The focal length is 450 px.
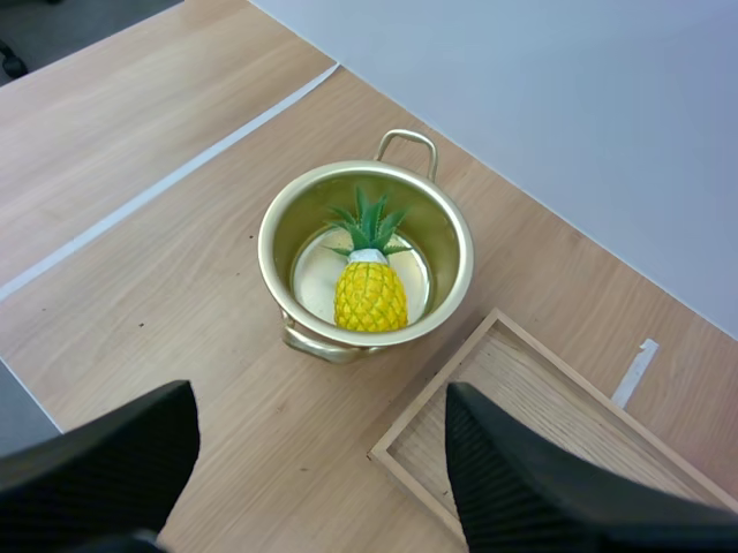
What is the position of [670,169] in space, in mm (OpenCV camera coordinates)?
(239, -88, 357)

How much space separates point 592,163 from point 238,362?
1.163 ft

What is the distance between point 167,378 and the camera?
355 mm

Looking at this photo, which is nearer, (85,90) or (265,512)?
(265,512)

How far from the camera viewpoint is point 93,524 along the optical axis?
76 millimetres

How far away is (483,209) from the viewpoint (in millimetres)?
462

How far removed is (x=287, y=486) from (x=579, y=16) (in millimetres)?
408

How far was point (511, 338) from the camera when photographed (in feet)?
1.260

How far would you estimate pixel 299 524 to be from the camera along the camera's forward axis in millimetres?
318

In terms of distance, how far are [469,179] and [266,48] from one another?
0.297m

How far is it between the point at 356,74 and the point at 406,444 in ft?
1.382

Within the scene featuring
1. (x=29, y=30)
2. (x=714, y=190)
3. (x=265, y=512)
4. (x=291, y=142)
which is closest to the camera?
(x=265, y=512)

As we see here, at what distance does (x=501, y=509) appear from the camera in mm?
77

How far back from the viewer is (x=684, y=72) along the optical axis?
1.004ft

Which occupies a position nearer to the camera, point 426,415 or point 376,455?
point 376,455

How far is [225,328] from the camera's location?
1.242 feet

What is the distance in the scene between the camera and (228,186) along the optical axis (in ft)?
1.462

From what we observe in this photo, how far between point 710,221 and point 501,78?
0.214 metres

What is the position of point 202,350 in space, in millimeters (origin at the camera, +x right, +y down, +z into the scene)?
(-140, 58, 368)

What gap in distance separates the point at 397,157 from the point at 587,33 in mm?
209

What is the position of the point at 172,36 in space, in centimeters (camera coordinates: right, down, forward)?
(-24.2, -29.5, 53.7)

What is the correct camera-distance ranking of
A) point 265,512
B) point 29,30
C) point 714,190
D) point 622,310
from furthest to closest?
point 29,30, point 622,310, point 714,190, point 265,512
